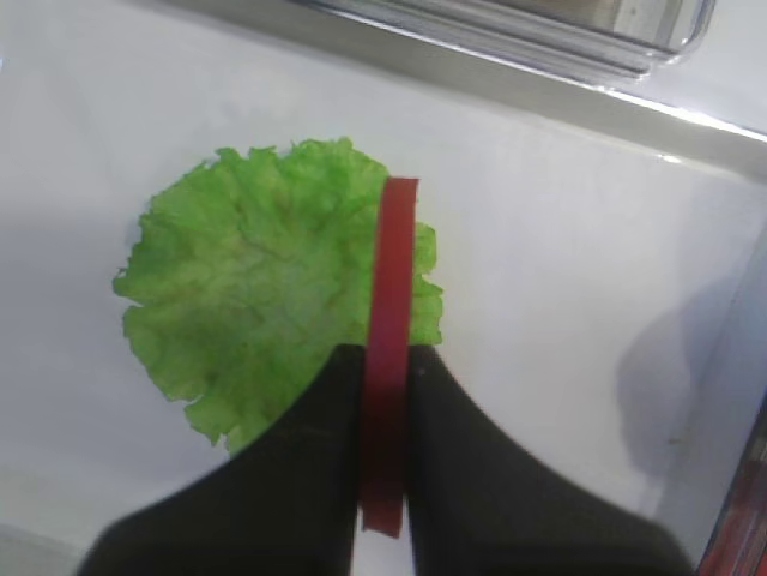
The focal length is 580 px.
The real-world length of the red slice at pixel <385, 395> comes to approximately 7.0 cm.
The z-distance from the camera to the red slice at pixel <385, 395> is 10.4 cm.
